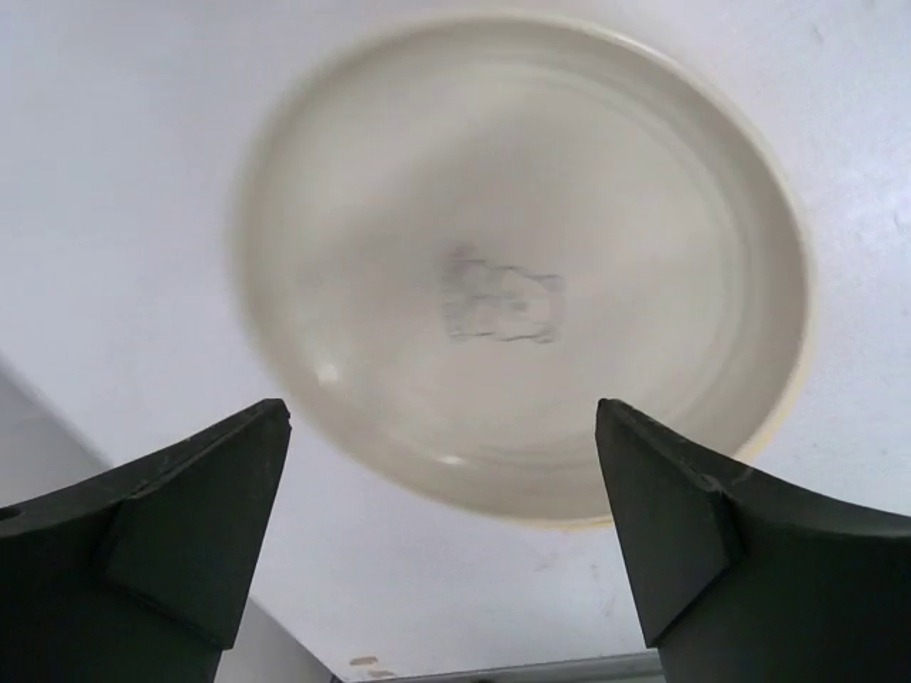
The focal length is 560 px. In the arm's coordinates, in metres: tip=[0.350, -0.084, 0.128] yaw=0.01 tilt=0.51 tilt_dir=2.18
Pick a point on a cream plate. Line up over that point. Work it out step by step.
Cream plate: at (507, 226)
Spot straight below the gripper: (515, 287)
Offset right in the image ≈ -0.004 m
Offset up in the image ≈ 0.026 m
Image right, in the arm's axes = (cos(yaw), sin(yaw)) = (cos(0.01), sin(0.01)) = (1.000, 0.010)
Image up, in the arm's axes = (-sin(yaw), cos(yaw)) = (-0.010, 1.000)
Move = offset right × image right + offset up × image up = -0.004 × (1.000, 0.010) + 0.026 × (-0.010, 1.000) = (-0.004, 0.026) m
Goal = tip + move = (0.350, -0.084) + (-0.004, 0.026) = (0.346, -0.058) m
Distance to move = √((-0.004)² + 0.026²) = 0.026 m
Already lined up (within 0.02 m)? 0.026 ≥ 0.02, so no
